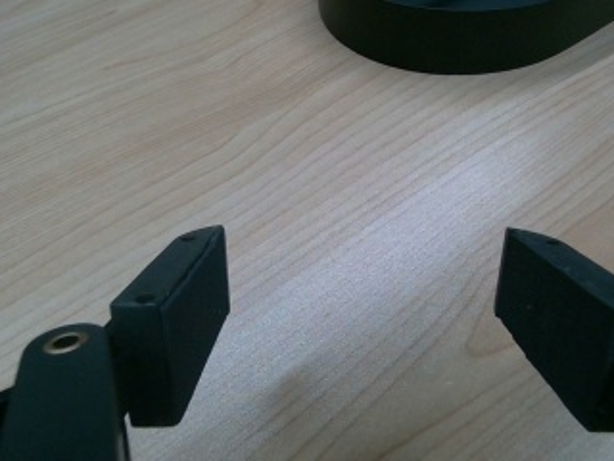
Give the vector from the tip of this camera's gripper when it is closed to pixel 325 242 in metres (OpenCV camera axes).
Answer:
(-0.007, -0.003, 0.037)

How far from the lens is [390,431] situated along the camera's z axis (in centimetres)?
11.4

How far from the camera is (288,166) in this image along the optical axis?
17.2 centimetres

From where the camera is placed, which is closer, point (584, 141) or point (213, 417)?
point (213, 417)

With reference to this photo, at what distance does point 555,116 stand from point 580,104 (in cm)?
1.3

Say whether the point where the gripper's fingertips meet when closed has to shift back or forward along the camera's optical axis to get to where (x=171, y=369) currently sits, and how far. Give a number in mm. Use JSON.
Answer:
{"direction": "back", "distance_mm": 44}

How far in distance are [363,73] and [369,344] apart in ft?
0.430

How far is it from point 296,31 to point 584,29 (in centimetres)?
14.0

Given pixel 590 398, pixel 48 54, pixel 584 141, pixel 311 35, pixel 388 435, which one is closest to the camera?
pixel 590 398

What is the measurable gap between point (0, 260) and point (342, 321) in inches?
5.33

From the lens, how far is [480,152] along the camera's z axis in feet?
0.534

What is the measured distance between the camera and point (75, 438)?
0.155 ft

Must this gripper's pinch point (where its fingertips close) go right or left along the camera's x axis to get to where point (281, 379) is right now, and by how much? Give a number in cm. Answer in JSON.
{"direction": "left", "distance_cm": 2.2}

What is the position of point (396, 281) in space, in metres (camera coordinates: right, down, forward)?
(0.030, 0.017, 0.138)

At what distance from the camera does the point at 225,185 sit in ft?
0.562

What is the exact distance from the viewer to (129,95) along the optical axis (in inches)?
8.39

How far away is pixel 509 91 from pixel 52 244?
201 millimetres

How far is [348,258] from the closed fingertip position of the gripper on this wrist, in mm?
32

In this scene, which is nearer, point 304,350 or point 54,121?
point 304,350

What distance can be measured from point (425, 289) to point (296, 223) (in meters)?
0.052

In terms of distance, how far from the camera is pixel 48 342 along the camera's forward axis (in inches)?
2.54

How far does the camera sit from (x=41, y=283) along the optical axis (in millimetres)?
157

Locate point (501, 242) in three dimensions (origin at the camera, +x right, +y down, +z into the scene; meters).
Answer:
(0.067, 0.004, 0.140)

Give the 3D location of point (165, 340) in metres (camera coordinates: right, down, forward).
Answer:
(-0.023, 0.018, 0.068)

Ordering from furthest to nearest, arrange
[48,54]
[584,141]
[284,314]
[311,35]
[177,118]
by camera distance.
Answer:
[48,54], [311,35], [177,118], [584,141], [284,314]

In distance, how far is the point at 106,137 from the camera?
19.7 centimetres
